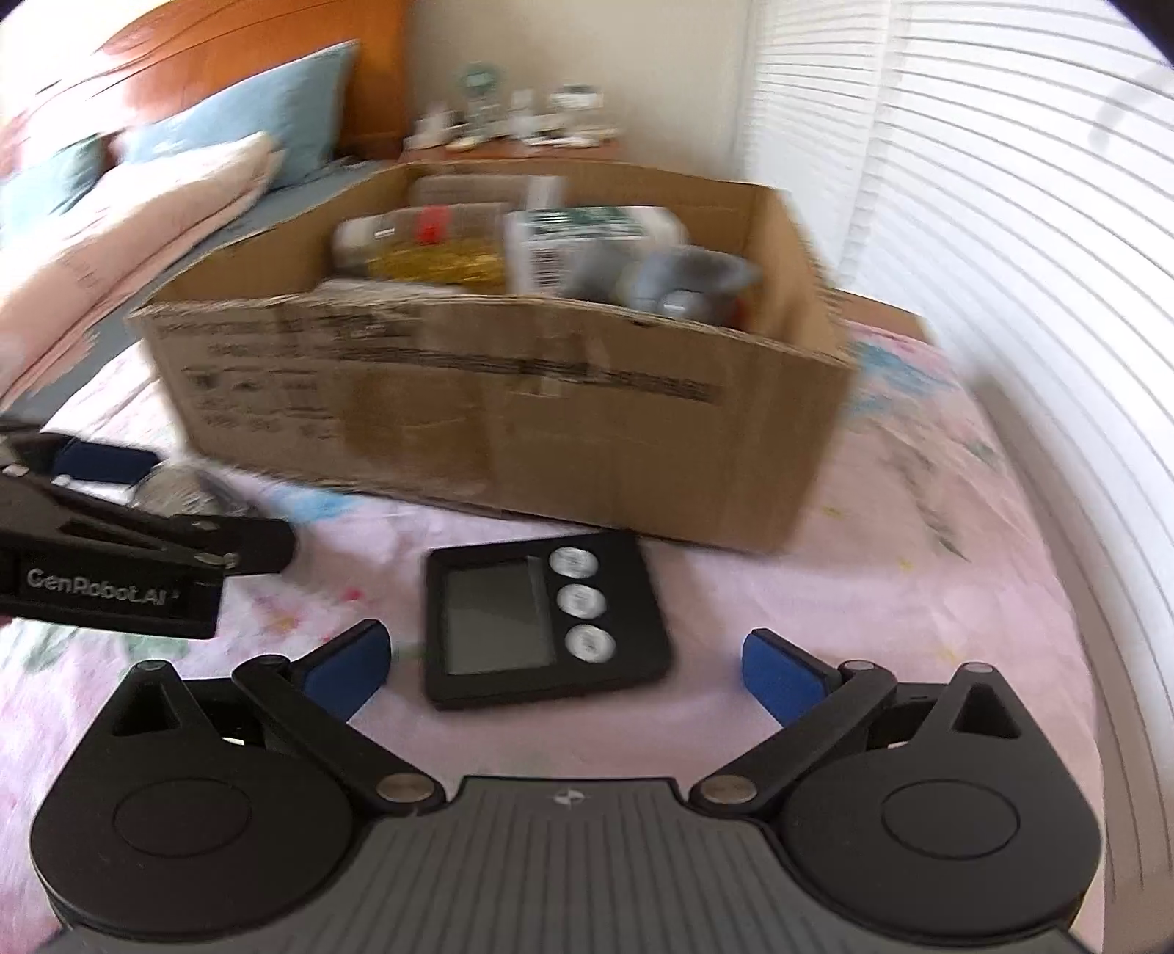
When you look at this photo, can you tell me which of the two, the cardboard box at [577, 412] or the pink quilt at [919, 564], is positioned farther away from the camera that took it?
=> The pink quilt.
I'm about to grab the black digital timer. How wide is it? Round it.
=> 7 cm.
Between the cardboard box at [577, 412] and the pink quilt at [919, 564], what's the distance? Round it.
=> 14 cm.
If I'm looking through this camera, how far away is the black digital timer? Round it.
=> 15 cm.
